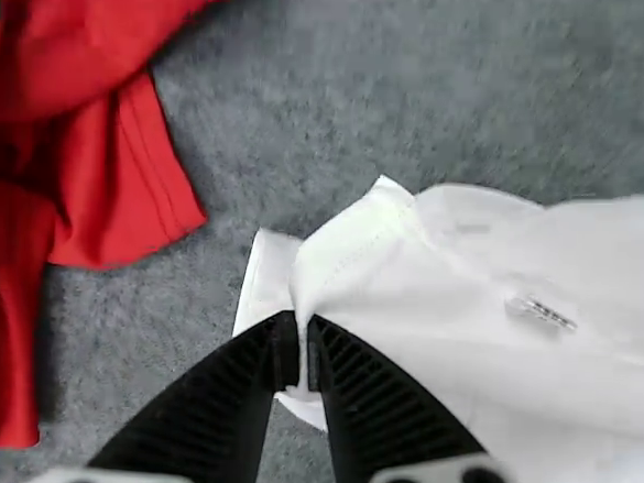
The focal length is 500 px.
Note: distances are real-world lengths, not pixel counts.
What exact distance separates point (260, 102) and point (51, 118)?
84 mm

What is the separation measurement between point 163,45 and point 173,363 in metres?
0.14

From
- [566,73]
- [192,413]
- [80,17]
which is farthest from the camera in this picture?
[566,73]

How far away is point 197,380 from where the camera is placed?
10.2 centimetres

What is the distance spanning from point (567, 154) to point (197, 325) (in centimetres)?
18.6

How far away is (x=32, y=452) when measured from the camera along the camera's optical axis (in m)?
0.24

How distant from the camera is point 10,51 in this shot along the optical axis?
6.97 inches

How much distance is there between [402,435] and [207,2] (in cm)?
18.8

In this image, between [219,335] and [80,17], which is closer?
[80,17]

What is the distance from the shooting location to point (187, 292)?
228mm

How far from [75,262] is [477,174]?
0.588 feet

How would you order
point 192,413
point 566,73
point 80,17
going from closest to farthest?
point 192,413
point 80,17
point 566,73

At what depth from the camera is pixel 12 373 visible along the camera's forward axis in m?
0.21

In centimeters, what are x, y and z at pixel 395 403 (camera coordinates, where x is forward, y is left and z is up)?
(9.7, -1.4, -3.1)

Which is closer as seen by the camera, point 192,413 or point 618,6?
point 192,413

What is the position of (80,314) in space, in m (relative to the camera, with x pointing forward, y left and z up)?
(0.227, 0.110, -0.033)

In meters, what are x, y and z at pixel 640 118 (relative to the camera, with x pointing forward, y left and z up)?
(0.228, -0.143, 0.056)

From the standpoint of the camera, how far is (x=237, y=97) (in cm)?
21.5

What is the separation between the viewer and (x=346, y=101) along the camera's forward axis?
218mm

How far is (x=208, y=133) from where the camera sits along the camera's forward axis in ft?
0.71

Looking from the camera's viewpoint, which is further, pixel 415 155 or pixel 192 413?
pixel 415 155

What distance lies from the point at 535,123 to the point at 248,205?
0.438 feet

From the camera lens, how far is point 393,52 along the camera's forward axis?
0.21 meters
